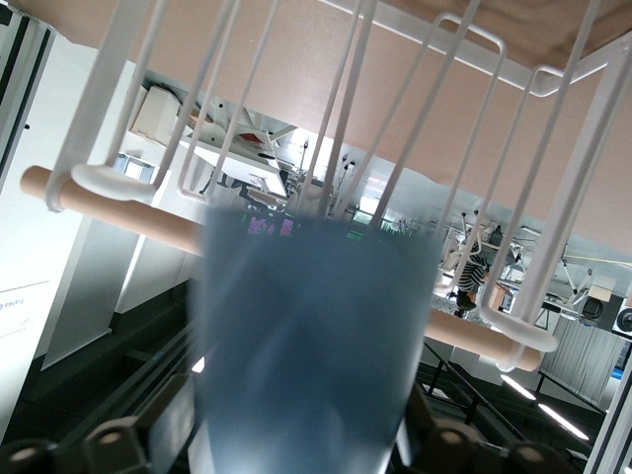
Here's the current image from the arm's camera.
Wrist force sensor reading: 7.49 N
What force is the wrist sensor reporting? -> The wrist sensor is reporting a force of 7.49 N.
From the camera's point of view, how much farther is the surface at (593, 236) than the wooden dowel at (119, 209)? -> 450 mm
What's the distance to the surface at (261, 439) from the camera position? -> 110 mm
How far off is the wooden dowel at (119, 209) from the surface at (324, 30)? -> 199 mm
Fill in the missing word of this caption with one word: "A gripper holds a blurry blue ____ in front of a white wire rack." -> Cup
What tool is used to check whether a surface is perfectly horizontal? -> A spirit level
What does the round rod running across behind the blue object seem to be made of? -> Light-coloured wood
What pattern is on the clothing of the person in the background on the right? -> The clothing has dark and light stripes.
